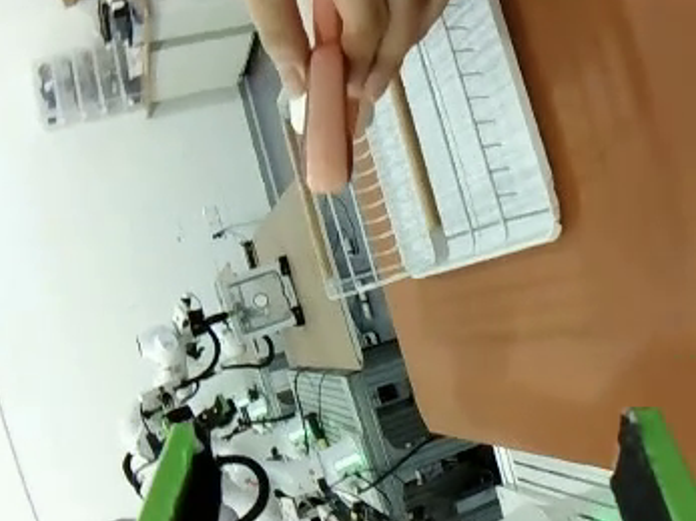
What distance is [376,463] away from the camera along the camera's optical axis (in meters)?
2.09

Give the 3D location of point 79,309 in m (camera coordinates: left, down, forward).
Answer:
(2.170, 0.390, 5.596)

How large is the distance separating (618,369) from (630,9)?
33.3 cm

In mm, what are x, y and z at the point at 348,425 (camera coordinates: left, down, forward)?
(5, 515, 2233)

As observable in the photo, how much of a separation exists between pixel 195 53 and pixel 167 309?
6.750ft

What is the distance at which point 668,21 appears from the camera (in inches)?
18.81

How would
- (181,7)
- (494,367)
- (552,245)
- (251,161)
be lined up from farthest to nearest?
(251,161)
(181,7)
(494,367)
(552,245)

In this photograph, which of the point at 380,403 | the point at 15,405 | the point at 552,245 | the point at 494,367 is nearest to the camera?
the point at 552,245

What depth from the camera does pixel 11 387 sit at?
5.36 m

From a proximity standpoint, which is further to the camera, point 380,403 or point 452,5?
point 380,403

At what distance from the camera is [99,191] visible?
569.7cm

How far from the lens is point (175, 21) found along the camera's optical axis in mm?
4977

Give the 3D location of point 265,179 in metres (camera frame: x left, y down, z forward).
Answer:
(0.707, -0.690, 6.172)

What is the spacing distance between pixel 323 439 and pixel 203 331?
640 millimetres

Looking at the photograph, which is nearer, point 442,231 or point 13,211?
point 442,231

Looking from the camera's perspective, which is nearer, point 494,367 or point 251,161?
point 494,367

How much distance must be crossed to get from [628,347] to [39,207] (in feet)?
18.50

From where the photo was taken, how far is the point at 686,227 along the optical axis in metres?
0.52

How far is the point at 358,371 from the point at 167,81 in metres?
4.31

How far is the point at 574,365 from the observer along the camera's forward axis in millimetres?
722

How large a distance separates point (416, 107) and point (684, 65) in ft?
1.58

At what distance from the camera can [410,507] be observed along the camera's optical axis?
2.21 meters

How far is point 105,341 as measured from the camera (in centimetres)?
564.8
